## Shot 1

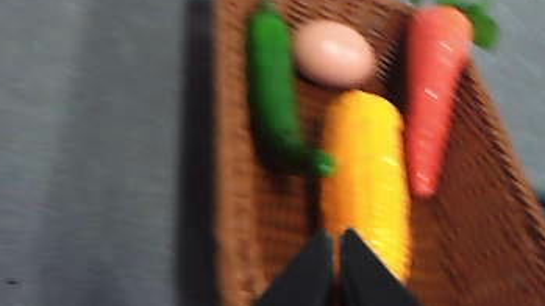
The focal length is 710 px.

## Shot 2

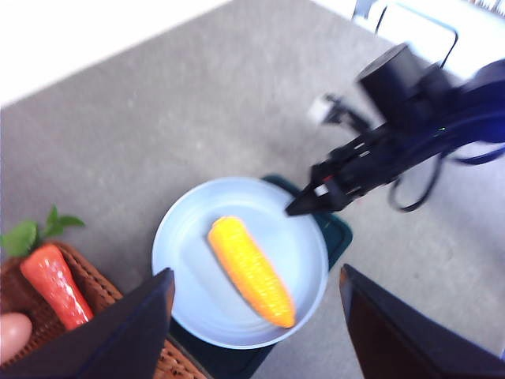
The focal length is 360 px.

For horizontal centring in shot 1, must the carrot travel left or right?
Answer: left
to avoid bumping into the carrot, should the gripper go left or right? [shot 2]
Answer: right
